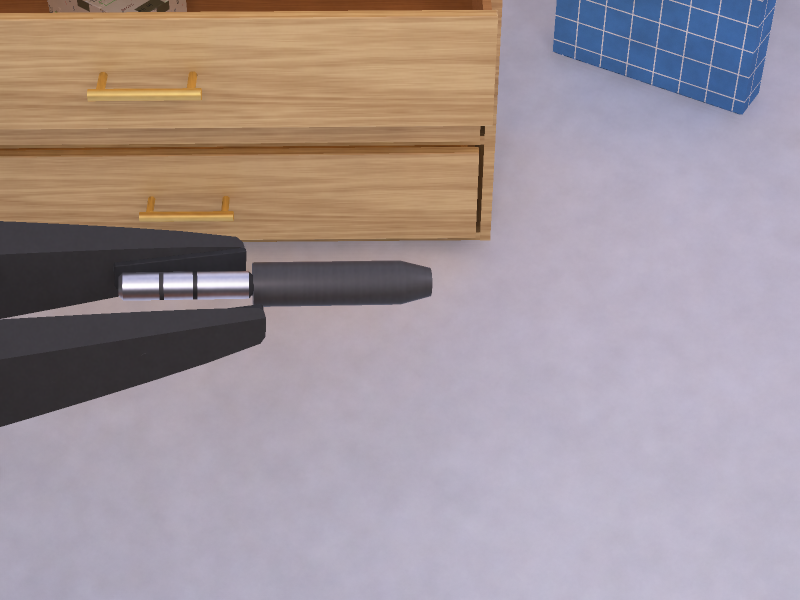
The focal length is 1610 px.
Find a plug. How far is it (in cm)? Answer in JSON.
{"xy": [289, 284], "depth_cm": 36.0}
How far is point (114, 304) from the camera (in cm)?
174.2
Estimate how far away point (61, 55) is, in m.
1.444
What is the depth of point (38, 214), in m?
1.770
